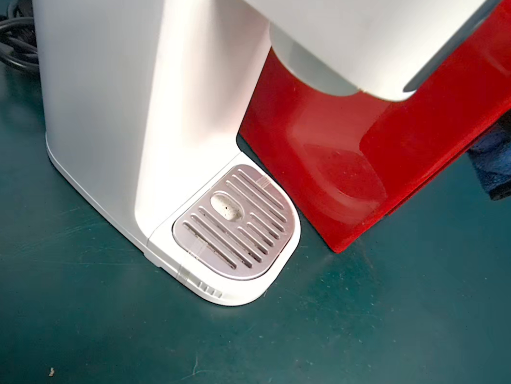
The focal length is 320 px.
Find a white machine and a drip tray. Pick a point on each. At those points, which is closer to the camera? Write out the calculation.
White machine: pixel (158, 8), depth ≈ 12.1 cm
Drip tray: pixel (235, 228), depth ≈ 22.7 cm
Compare the depths: 12.1 < 22.7
Answer: white machine
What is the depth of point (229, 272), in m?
0.211
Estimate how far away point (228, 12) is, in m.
0.144
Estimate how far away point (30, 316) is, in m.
0.180
